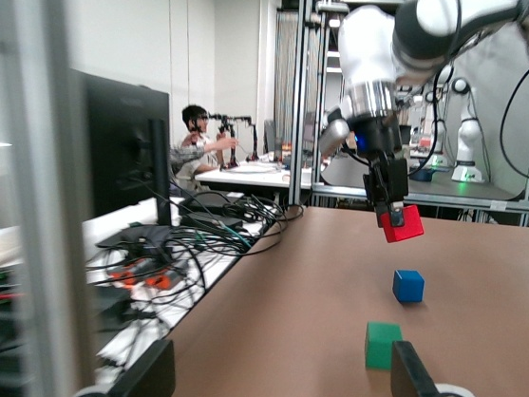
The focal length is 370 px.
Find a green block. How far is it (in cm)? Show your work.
Pixel: (381, 335)
Edges: (380, 369), (385, 322)
Apparent span = sqrt((385 - 380)**2 + (369 - 322)**2) = 47 px
Real span ~ 6.6 cm
Distance = focal length * real span / apparent span = 370 * 6.6 / 47 = 52.0 cm
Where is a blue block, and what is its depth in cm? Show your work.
Pixel: (408, 283)
Edges: (393, 285), (424, 285)
Apparent span = 424 - 393 = 31 px
Real span ~ 6.1 cm
Distance = focal length * real span / apparent span = 370 * 6.1 / 31 = 72.8 cm
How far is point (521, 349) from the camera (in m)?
0.604
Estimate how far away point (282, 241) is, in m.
1.082
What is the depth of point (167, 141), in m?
1.023
